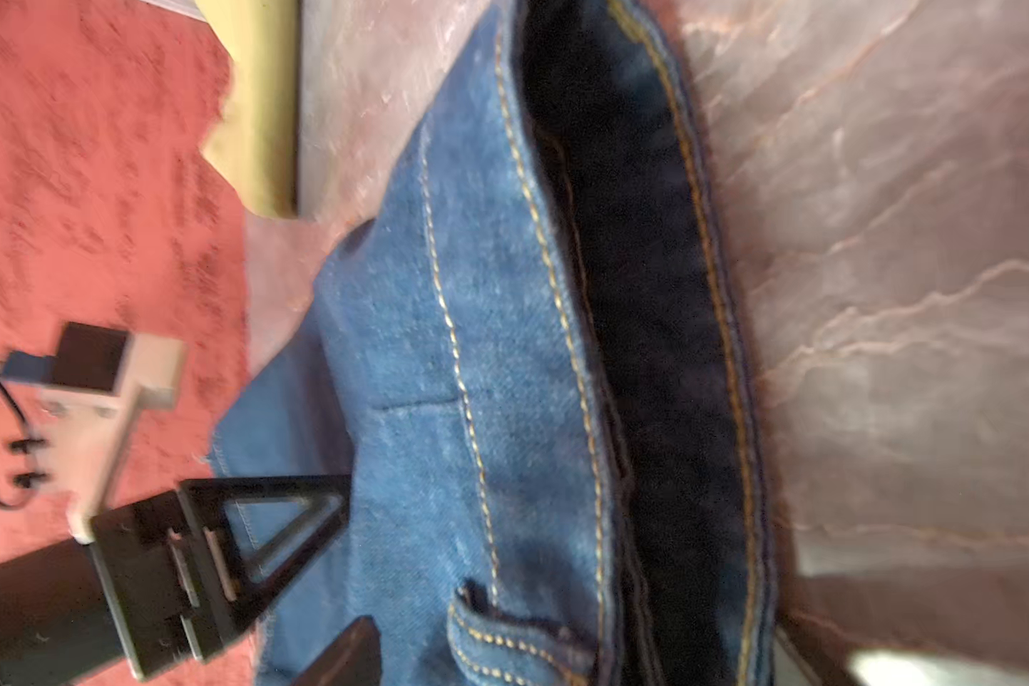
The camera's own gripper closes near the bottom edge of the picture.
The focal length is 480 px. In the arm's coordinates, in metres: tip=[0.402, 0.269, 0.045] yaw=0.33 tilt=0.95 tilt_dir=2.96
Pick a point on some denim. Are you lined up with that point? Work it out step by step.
Denim: pixel (511, 370)
Going straight down, the gripper lands at: (565, 645)
Gap right in the image ≈ -0.012 m
Gap up in the image ≈ 0.051 m
Image right, in the arm's axes = (cos(yaw), sin(yaw)) = (cos(0.33), sin(0.33)) = (0.946, 0.324)
Image up, in the arm's axes = (-sin(yaw), cos(yaw)) = (-0.324, 0.946)
Move = gap right · image right + gap up · image up = -0.012 · (0.946, 0.324) + 0.051 · (-0.324, 0.946) = (-0.028, 0.044) m
Target = tip + move = (0.402, 0.269) + (-0.028, 0.044) = (0.374, 0.313) m
Distance to move = √((-0.028)² + 0.044²) = 0.052 m
Lined up (within 0.02 m)? 0.052 ≥ 0.02, so no
